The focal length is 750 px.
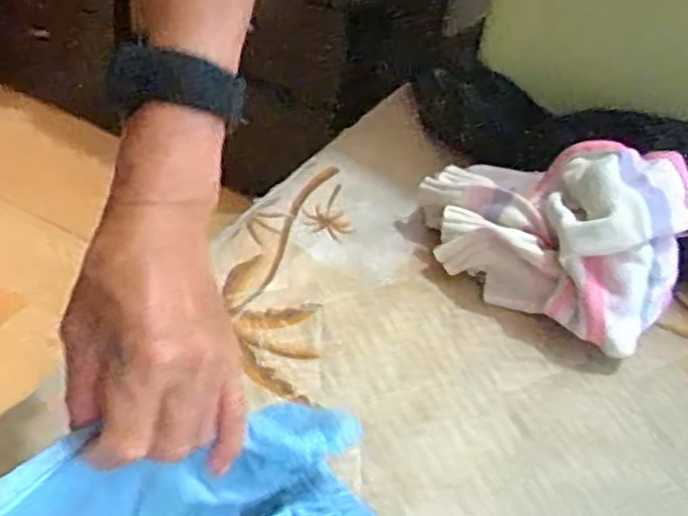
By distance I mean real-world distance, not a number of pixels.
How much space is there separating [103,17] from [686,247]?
1.06 m

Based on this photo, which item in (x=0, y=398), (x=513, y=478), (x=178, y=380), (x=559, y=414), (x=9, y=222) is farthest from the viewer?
(x=9, y=222)

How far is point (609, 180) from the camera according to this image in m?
0.64

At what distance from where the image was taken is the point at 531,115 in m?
0.80

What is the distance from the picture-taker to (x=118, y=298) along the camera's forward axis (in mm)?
308

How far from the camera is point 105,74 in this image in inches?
53.04

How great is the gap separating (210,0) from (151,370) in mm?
167

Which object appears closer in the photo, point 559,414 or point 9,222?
point 559,414

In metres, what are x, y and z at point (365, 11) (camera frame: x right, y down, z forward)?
(0.031, -0.361, 1.101)

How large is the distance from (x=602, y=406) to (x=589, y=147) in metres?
0.24

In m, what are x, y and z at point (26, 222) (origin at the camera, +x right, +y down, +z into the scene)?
(-0.588, -0.066, 1.358)

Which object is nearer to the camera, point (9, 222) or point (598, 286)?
point (598, 286)

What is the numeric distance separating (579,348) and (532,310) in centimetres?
4.7

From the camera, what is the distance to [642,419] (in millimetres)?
584

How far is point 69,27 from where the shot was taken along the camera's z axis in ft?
4.58

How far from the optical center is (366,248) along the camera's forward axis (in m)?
0.69

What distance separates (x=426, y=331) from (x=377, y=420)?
108mm

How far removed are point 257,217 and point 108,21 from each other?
826 millimetres

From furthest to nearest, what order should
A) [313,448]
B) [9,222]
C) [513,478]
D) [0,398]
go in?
[9,222]
[0,398]
[513,478]
[313,448]

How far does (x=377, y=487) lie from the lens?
0.49 metres

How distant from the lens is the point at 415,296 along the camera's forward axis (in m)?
0.65

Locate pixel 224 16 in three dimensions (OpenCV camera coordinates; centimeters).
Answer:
(-5.4, -10.9, 33.6)

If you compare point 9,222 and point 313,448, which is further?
point 9,222
